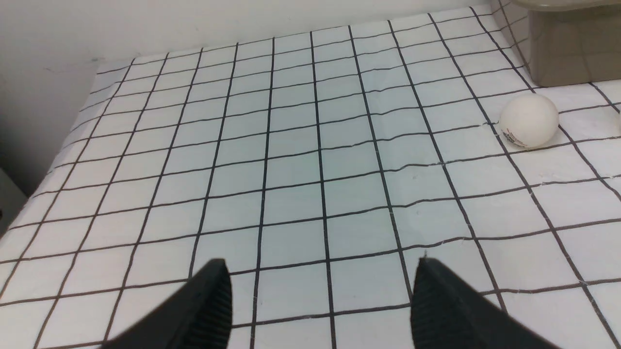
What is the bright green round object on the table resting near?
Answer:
It's whitish, not green, and it's near a brownish-grey container.
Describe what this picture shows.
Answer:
Two dark, blurry gripper tips are in front of a white surface with a grid of black lines, with a whitish round object and part of a brownish-grey container at the upper right.
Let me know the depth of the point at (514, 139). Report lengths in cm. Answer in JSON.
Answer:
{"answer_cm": 33.6}
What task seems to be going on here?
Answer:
Unclear; possibly picking up the round object.
